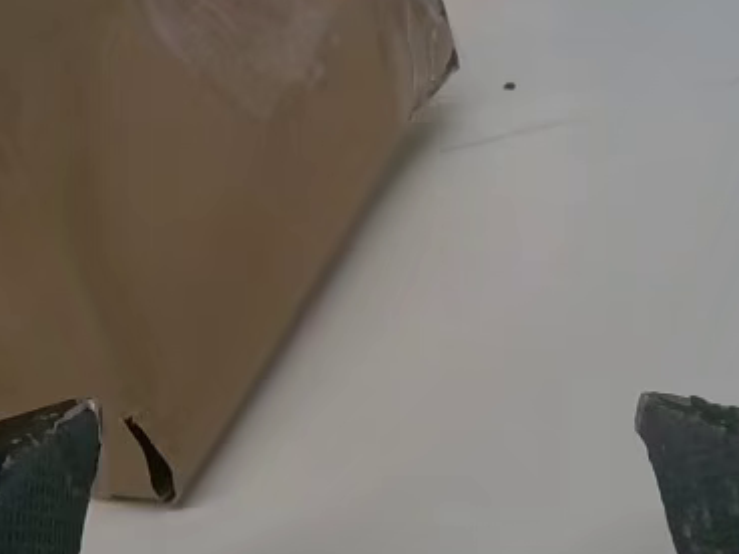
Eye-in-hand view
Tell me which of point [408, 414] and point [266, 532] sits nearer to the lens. Point [266, 532]
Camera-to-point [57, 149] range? 5.6 inches
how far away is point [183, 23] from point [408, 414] 4.0 inches
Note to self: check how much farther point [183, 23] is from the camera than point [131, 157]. 1.1 inches
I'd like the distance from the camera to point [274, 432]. 6.6 inches
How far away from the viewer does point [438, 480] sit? 6.0 inches
